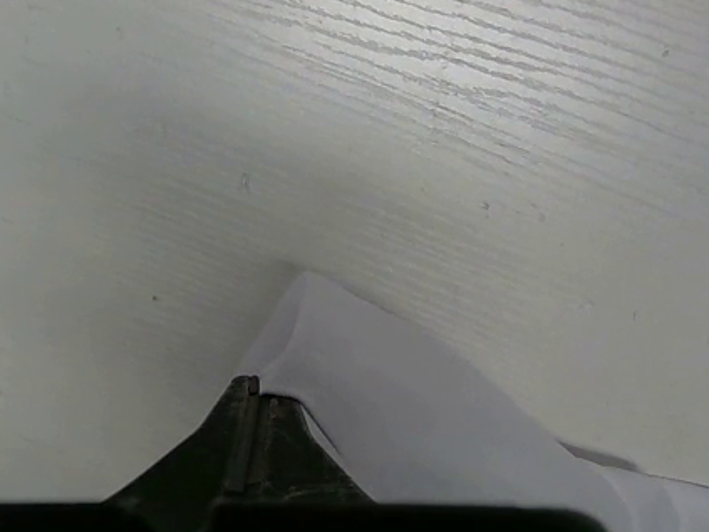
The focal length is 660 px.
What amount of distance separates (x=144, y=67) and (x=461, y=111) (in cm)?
10.2

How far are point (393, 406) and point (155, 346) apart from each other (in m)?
0.089

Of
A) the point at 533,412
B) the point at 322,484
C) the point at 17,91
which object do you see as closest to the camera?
the point at 322,484

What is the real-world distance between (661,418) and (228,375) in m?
0.154

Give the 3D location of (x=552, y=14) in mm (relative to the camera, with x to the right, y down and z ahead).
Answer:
(59, -75, 210)

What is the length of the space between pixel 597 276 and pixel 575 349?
1.04 inches

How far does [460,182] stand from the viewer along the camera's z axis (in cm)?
22.0

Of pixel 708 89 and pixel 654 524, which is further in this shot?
pixel 654 524

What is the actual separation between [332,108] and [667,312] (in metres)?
0.131

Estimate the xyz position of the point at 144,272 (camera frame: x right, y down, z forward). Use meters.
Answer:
(-0.073, 0.002, 0.225)

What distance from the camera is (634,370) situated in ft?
0.770

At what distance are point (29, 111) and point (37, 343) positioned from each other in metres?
0.082

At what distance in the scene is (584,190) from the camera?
221 mm

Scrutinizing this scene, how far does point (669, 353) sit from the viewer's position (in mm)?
233

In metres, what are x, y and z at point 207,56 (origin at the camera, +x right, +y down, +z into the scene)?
(-0.047, -0.066, 0.210)

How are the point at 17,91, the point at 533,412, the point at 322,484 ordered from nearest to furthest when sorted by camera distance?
the point at 322,484, the point at 17,91, the point at 533,412

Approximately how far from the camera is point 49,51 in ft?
0.685

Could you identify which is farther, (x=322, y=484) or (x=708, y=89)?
(x=708, y=89)

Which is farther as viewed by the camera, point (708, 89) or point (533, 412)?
point (533, 412)

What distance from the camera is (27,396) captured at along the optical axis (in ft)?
0.771

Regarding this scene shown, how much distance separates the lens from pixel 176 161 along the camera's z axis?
0.712 ft

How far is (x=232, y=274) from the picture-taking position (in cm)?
22.5

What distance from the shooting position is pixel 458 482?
0.820 ft
